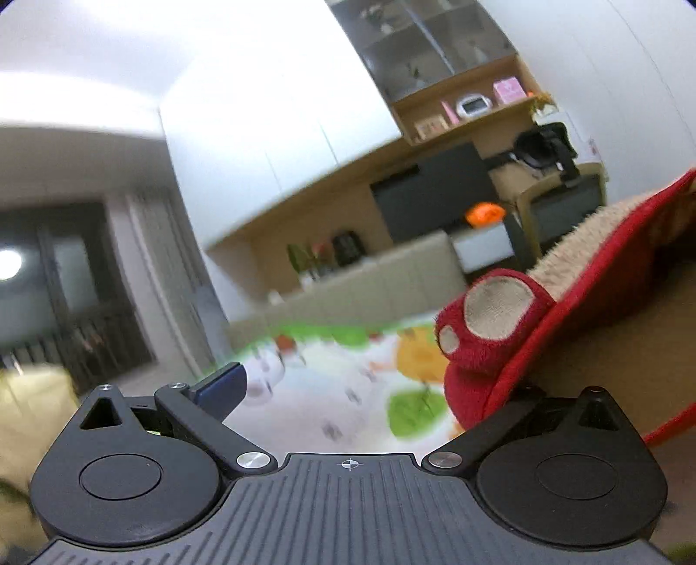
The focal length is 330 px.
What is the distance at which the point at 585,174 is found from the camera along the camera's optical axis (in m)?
0.980

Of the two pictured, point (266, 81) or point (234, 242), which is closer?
point (266, 81)

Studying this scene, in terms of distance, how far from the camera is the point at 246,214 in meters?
1.893

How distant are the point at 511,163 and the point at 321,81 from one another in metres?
1.222

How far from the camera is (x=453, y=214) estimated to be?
5.907ft

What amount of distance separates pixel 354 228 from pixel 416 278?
0.747 meters

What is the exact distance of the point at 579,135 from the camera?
1.251 meters

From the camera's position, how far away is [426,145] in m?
1.827

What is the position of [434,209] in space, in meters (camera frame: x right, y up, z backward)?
(0.497, 0.461, -1.838)

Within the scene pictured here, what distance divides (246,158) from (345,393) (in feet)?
5.439

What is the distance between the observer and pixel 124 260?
2288mm

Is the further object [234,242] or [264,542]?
[234,242]

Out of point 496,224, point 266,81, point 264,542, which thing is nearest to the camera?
point 264,542

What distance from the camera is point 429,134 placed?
1.799 m

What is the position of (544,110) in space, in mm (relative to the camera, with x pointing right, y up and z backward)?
(1080, 985, -1377)

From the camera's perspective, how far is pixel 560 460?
0.052 m

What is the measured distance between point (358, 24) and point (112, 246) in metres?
2.645

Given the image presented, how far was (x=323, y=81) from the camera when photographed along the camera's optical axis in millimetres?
1556

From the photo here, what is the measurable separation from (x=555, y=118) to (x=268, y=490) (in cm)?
198.0

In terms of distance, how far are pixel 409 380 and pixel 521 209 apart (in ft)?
2.498

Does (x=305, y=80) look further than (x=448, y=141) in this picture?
No

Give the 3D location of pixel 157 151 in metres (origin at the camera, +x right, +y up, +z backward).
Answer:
(-1.650, 1.165, -2.266)

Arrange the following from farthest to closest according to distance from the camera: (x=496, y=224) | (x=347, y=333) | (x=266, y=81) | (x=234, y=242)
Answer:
(x=234, y=242) → (x=266, y=81) → (x=496, y=224) → (x=347, y=333)
